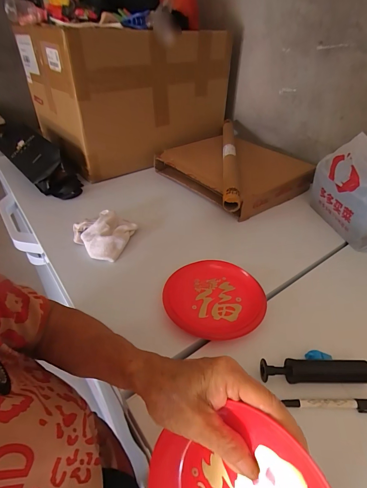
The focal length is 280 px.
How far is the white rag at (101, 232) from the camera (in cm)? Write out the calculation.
Opposite edges: (74, 224), (120, 254)
Actual size ≈ 11.7 cm
Size in the image = √((120 − 74)² + (254 − 224)²) = 55 px
Distance from the camera = focal length × actual size ÷ size in the image = 280 × 11.7 ÷ 55 = 59.6 cm
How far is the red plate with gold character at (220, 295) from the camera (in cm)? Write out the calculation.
Opposite edges: (162, 300), (266, 300)
Actual size ≈ 17.4 cm
Size in the image = 266 − 162 = 104 px
Distance from the camera = focal length × actual size ÷ size in the image = 280 × 17.4 ÷ 104 = 46.8 cm
